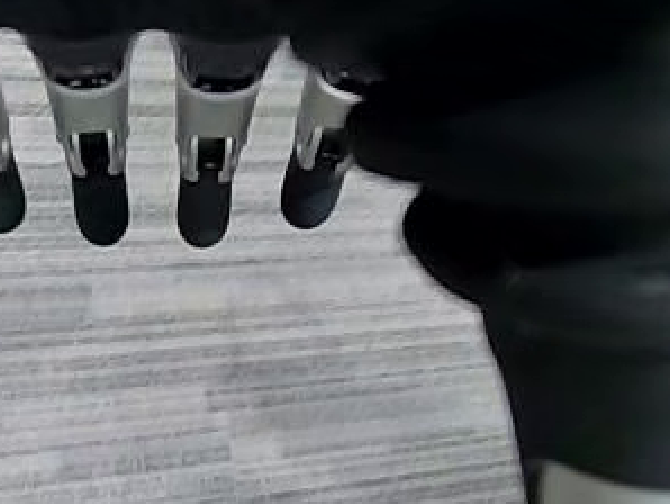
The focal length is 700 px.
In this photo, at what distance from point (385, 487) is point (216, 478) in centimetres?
17.7

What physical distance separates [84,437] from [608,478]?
56.8 cm

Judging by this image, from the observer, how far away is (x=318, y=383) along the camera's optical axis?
2.242ft

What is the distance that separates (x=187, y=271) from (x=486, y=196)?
59.5 centimetres

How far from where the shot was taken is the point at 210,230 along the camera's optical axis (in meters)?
0.20

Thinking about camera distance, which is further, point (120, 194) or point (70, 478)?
point (70, 478)

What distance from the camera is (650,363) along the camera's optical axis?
0.240 ft

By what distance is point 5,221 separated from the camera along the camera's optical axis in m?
0.17

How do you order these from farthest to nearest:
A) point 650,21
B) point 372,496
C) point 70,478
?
point 372,496 > point 70,478 > point 650,21

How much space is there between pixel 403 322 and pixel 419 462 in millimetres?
143

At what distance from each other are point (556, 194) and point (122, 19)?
5.6 cm

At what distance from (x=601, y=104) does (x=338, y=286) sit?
0.65 m

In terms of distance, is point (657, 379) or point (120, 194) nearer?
point (657, 379)

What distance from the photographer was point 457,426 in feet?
2.44

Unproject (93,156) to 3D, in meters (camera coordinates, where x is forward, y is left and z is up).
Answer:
(0.171, 0.059, 0.024)

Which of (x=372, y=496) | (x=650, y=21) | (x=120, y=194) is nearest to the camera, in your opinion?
(x=650, y=21)

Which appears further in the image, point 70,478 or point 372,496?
point 372,496

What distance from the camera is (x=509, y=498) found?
29.57 inches

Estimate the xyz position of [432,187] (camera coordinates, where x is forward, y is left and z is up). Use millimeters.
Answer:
(82, -10, 6)

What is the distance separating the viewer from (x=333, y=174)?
0.16 m

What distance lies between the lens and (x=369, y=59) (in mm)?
78

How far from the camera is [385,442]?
0.70m

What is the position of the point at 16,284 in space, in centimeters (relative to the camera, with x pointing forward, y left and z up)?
(57.9, 27.6, -2.4)
